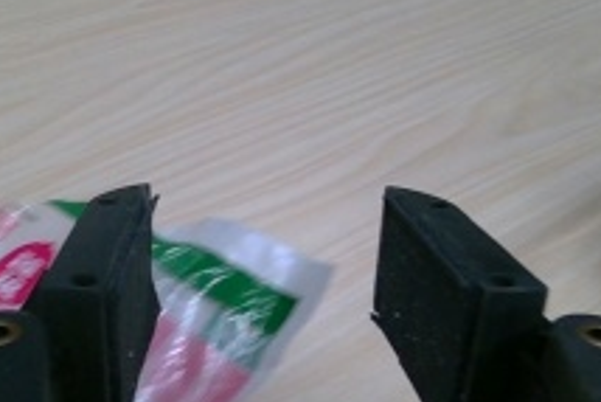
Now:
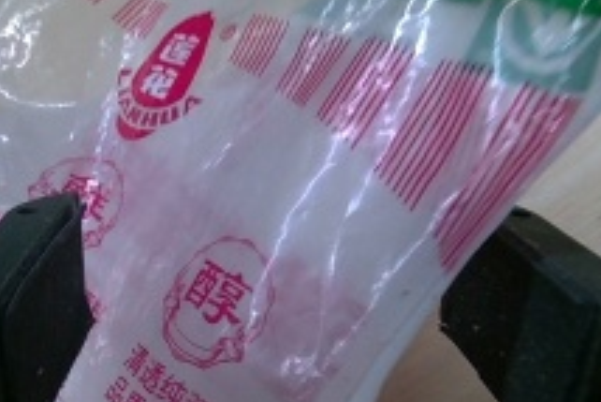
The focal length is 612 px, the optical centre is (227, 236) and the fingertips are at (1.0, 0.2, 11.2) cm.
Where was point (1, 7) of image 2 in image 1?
out of view
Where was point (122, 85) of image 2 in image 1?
out of view
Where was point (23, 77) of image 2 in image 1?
out of view
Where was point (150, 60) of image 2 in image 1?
[0, 265]
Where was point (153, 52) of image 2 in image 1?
[3, 258]
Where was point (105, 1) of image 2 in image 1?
out of view
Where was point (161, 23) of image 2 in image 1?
[12, 237]
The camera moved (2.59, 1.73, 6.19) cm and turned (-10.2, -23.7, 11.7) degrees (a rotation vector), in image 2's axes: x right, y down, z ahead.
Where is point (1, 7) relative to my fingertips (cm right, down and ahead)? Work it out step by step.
In image 1: out of view, so can't triangulate
Estimated depth ~ 12.7 cm
Right of the camera = (x - centre x) * depth / focal length = (1 - 227) * 12.7 / 612 = -4.7 cm
Down from the camera = (y - centre y) * depth / focal length = (7 - 236) * 12.7 / 612 = -4.8 cm
From the fingertips = (right, down, depth) - fingertips = (-4.7, -4.8, 12.7) - (1.0, 0.2, 11.2) = (-5.7, -5.0, 1.5) cm
Between the fingers? no
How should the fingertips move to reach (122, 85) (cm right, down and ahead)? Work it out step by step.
In image 1: out of view, so can't triangulate
Estimated depth ~ 12.8 cm
Right of the camera = (x - centre x) * depth / focal length = (122 - 227) * 12.8 / 612 = -2.2 cm
Down from the camera = (y - centre y) * depth / focal length = (85 - 236) * 12.8 / 612 = -3.2 cm
From the fingertips = (right, down, depth) - fingertips = (-2.2, -3.2, 12.8) - (1.0, 0.2, 11.2) = (-3.2, -3.4, 1.6) cm
Between the fingers? no
